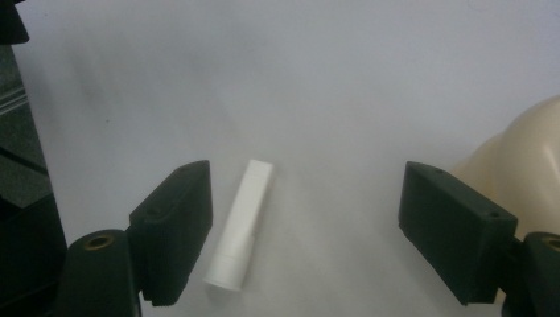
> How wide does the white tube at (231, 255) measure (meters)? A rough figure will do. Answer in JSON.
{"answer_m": 0.02}
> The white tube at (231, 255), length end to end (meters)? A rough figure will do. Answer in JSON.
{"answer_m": 0.09}
